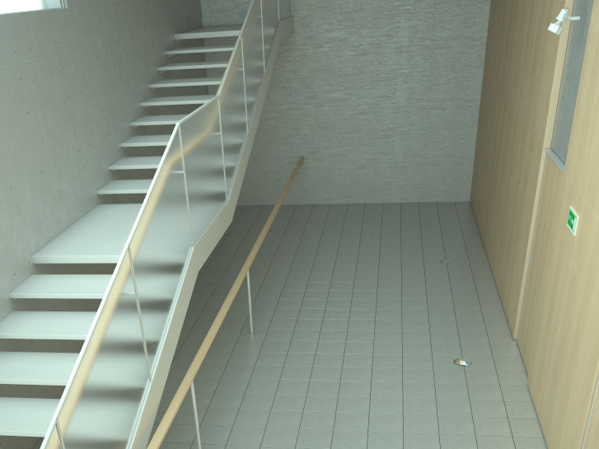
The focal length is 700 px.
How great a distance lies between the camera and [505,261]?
9146mm

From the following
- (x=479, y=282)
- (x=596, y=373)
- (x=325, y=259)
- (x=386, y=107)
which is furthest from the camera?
(x=386, y=107)

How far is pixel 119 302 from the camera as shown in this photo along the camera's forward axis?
14.9 ft

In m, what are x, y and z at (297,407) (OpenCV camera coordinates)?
(0.00, 1.75, 6.80)

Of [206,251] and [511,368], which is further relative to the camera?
[511,368]

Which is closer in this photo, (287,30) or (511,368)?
(511,368)

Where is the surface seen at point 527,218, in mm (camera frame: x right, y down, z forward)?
(2413, -24, 7962)

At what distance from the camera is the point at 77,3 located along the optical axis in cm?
814

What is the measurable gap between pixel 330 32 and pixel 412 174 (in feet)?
8.92

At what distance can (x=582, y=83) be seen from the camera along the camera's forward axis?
6.23m

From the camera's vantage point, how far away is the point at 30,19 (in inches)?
277

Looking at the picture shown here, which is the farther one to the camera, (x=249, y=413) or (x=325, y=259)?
(x=325, y=259)

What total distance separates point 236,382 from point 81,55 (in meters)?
3.80

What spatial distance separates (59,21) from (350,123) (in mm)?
6770

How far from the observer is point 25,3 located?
23.1 ft

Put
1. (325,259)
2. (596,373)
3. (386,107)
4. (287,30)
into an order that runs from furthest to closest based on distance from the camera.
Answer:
(386,107) > (287,30) > (325,259) > (596,373)

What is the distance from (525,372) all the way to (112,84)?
5.74 meters

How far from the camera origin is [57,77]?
7485 millimetres

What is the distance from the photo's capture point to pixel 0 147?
625 cm

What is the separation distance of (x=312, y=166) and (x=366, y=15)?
250 centimetres

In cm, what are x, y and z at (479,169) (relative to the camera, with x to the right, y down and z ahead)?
(297, -83, 1268)

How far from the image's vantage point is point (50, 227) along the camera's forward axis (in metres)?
7.03

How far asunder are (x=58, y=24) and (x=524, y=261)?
5.30 m
